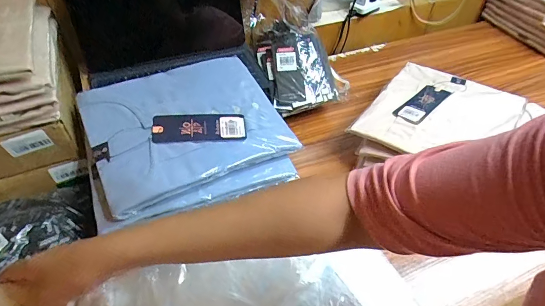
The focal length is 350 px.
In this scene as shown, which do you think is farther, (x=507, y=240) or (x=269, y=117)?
(x=269, y=117)

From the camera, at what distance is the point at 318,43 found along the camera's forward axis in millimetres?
657

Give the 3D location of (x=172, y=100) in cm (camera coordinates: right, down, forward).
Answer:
(-13.9, -7.3, 48.1)

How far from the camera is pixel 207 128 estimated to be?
459 millimetres

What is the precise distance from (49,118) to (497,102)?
684 millimetres

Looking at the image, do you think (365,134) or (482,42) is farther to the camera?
(482,42)

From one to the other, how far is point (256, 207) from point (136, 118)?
24.4cm

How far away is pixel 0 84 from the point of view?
0.39 meters

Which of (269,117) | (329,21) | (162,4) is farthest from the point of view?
(162,4)

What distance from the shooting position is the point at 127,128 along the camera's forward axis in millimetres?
452

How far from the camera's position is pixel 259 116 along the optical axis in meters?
0.49

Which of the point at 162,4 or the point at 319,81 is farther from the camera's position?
the point at 162,4

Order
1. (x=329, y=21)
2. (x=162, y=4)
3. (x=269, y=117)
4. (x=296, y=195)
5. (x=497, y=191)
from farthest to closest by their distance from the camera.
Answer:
(x=162, y=4) → (x=329, y=21) → (x=269, y=117) → (x=296, y=195) → (x=497, y=191)

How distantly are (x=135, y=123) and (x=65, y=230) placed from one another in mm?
165

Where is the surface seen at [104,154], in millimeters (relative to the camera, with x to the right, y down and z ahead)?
(-208, 2, 431)

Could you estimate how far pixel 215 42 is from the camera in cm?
118.1

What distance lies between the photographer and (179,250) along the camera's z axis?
304 mm

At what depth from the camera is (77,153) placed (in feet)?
1.60

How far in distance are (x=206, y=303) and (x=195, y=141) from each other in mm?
195

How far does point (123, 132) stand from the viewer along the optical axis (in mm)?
447

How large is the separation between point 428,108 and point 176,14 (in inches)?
33.21

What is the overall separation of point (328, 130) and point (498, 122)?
27.5 cm

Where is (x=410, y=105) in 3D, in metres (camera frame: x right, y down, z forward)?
(0.232, -0.080, 0.586)
